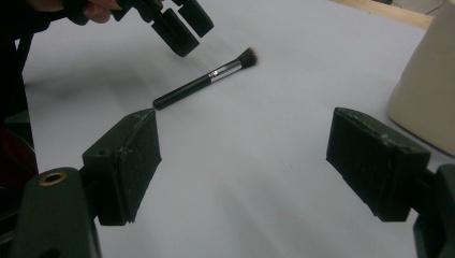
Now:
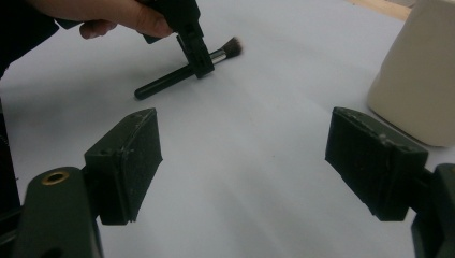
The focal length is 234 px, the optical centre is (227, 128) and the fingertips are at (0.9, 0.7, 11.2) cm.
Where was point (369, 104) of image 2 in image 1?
[389, 114]
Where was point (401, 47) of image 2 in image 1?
[424, 57]
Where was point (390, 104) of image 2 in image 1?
[411, 114]
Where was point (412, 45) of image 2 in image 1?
[435, 54]
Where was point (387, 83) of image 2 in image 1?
[409, 92]
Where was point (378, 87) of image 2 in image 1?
[398, 97]
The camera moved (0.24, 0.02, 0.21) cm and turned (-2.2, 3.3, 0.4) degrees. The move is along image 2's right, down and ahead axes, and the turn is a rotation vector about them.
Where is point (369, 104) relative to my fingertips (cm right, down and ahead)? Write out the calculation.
In image 1: (389, 114)
Lens distortion: small
Without the rotation = (389, 114) rotated by (2.2, -3.3, -0.4) degrees = (370, 105)
Parallax in x = 370 - 369 = 1 px, too small to triangulate
Depth ~ 22.5 cm
Right of the camera = (x - centre x) * depth / focal length = (369 - 227) * 22.5 / 234 = 13.7 cm
Down from the camera = (y - centre y) * depth / focal length = (104 - 128) * 22.5 / 234 = -2.3 cm
Offset = (right, down, depth) - fingertips = (13.7, -2.3, 22.5) - (0.9, 0.7, 11.2) = (12.8, -3.0, 11.3) cm
Would closing now pinch that exact spot? no
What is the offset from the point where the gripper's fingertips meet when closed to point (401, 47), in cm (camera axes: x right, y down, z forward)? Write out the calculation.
In image 1: (424, 57)
Lens distortion: small
Without the rotation = (424, 57) rotated by (2.2, -3.3, -0.4) degrees = (404, 49)
Parallax in x = 404 - 401 = 3 px, too small to triangulate
Depth ~ 17.5 cm
Right of the camera ~ 13.2 cm
Down from the camera ~ -6.1 cm
Offset = (right, down, depth) - fingertips = (13.2, -6.1, 17.5) - (0.9, 0.7, 11.2) = (12.3, -6.8, 6.3) cm
Would closing now pinch that exact spot? no
